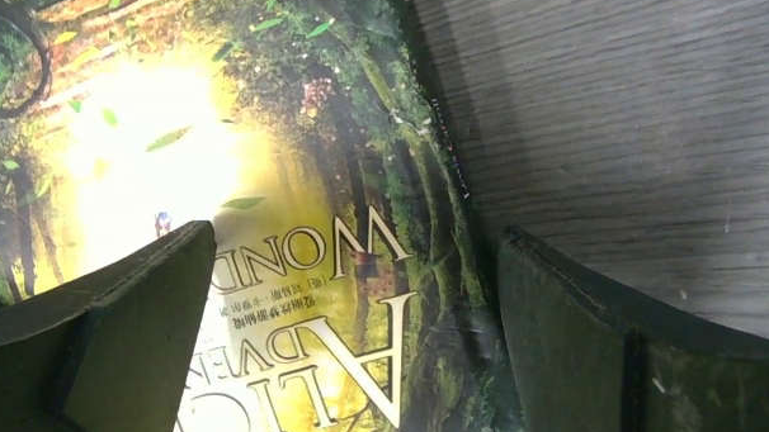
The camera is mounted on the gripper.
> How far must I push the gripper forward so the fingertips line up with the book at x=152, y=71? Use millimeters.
Approximately 36 millimeters.
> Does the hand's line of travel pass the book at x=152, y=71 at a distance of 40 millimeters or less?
No.
